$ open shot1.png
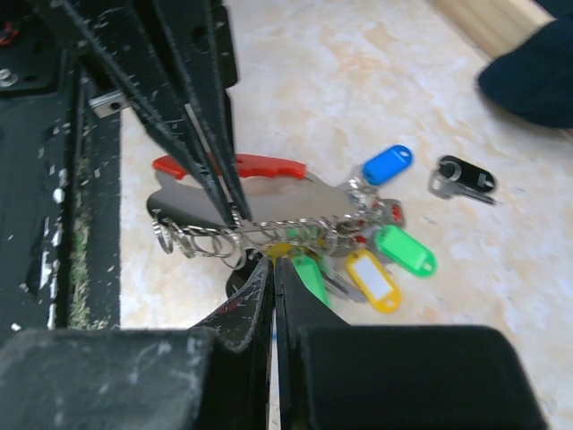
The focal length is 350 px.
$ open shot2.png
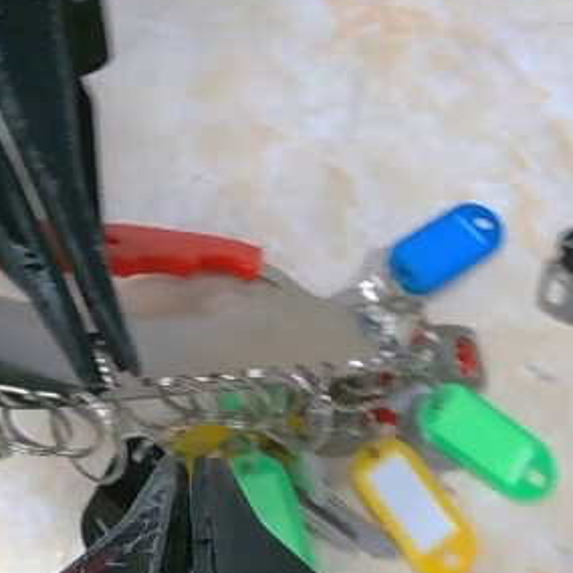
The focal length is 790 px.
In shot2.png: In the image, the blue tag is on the right.
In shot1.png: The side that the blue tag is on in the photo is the right.
